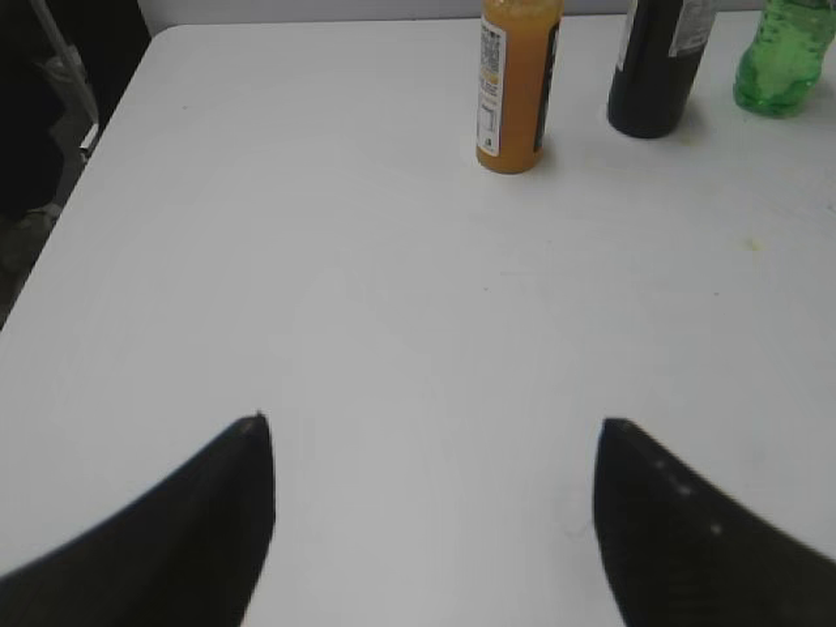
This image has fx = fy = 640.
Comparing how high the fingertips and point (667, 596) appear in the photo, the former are higher.
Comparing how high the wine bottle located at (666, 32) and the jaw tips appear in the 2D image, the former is higher.
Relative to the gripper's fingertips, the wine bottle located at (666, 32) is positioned 167 millimeters right, 83 millimeters up and 387 millimeters forward.
